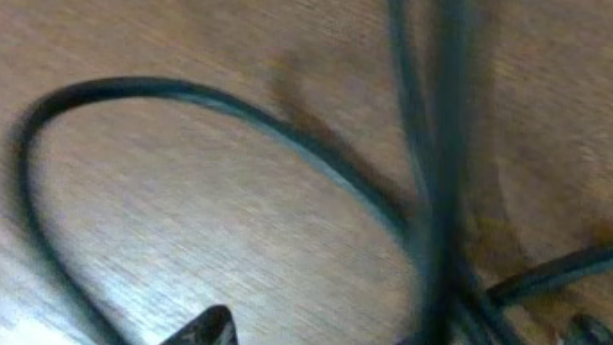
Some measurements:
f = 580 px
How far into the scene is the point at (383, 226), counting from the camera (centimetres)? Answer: around 15.5 cm
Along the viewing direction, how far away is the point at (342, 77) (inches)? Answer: around 6.5 in
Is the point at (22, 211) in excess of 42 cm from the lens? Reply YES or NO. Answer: NO
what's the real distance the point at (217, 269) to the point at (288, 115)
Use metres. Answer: around 0.050 m
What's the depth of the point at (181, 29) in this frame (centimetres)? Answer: around 19.8 cm
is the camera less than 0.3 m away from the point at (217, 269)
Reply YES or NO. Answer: YES
